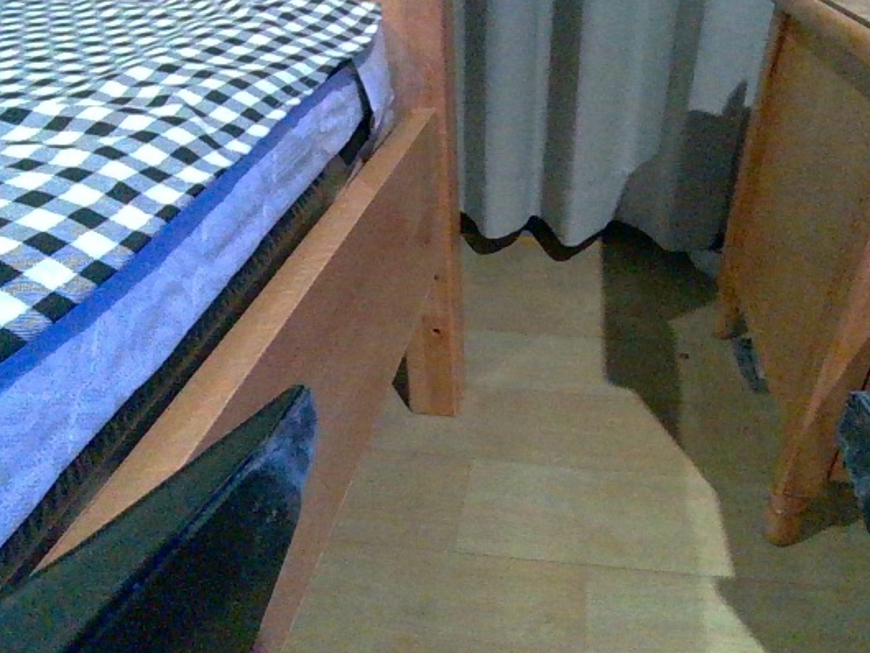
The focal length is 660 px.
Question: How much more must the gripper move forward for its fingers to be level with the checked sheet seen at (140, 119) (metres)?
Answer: 0.203

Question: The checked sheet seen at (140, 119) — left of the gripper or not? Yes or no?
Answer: Yes

